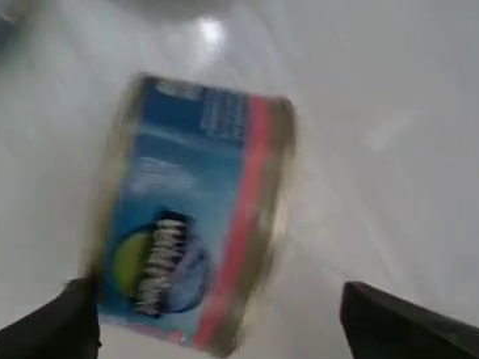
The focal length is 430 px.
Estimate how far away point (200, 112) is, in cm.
10.6
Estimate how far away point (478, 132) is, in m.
0.19
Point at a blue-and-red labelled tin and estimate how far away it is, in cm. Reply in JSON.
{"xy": [201, 157], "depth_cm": 10.1}
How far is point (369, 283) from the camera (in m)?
0.20
